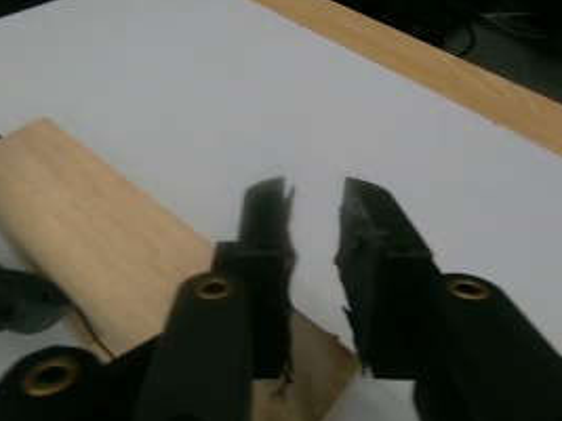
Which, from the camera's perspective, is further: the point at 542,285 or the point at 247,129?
the point at 247,129

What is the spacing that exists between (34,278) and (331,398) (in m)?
0.107

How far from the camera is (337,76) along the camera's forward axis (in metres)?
0.377

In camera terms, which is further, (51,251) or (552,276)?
(552,276)

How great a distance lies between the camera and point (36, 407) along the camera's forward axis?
0.051 meters

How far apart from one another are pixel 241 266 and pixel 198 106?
287 mm

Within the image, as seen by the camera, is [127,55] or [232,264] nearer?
[232,264]

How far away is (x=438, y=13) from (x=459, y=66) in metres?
1.225

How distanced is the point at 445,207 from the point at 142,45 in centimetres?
29.1

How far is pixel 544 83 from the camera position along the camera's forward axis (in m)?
1.465

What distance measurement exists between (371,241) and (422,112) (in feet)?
0.965

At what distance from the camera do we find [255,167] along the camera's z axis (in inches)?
11.94

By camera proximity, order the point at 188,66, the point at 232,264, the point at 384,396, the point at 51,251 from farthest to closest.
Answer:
1. the point at 188,66
2. the point at 384,396
3. the point at 51,251
4. the point at 232,264

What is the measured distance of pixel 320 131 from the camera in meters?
0.329

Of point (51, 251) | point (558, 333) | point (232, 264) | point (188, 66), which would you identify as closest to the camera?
point (232, 264)

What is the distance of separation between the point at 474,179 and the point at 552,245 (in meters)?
0.061

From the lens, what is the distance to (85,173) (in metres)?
0.139

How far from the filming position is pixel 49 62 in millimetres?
377

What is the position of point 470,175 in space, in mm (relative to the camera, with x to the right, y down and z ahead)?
(126, -23, 306)

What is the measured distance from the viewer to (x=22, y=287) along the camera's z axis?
5.54 inches

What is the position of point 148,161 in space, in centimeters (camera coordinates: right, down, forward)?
(-8.9, -3.3, 30.4)

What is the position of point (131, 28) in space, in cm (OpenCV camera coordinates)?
(-14.0, -17.0, 41.7)

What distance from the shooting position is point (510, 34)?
5.454ft
